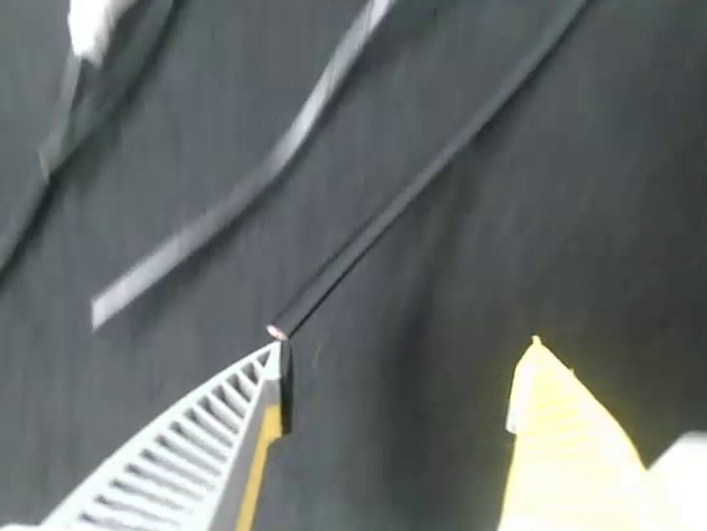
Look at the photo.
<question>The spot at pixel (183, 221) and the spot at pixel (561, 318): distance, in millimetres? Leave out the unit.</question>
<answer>106</answer>
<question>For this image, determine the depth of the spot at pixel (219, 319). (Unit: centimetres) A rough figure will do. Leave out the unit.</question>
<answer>16</answer>
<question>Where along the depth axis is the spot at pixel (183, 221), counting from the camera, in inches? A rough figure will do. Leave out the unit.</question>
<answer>7</answer>
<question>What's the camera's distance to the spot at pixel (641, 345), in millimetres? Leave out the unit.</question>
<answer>143</answer>
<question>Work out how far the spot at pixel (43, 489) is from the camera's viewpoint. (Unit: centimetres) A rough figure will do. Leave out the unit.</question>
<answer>16</answer>
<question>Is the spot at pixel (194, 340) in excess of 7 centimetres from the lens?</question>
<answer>Yep.</answer>
